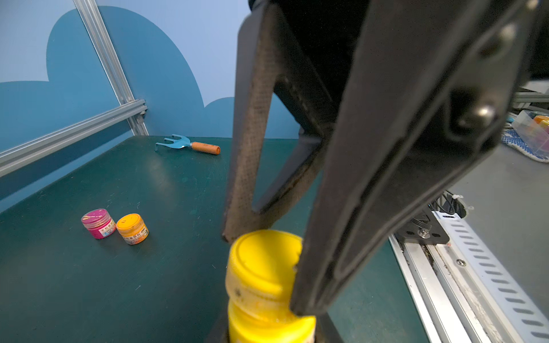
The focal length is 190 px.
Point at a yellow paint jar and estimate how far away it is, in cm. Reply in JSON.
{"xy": [256, 276], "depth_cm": 6.3}
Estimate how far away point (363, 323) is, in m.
0.209
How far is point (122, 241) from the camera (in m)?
0.296
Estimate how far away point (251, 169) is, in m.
0.078
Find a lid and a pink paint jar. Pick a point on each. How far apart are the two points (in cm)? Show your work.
Lid: pixel (128, 223), depth ≈ 28.2 cm
Pink paint jar: pixel (98, 222), depth ≈ 29.1 cm
Difference in the image plane ≈ 5.3 cm
Depth difference = 29.1 − 28.2 = 0.9 cm
Straight-line distance = √(difference in the image plane² + depth difference²) = √(5.3² + 0.9²) = 5.4 cm
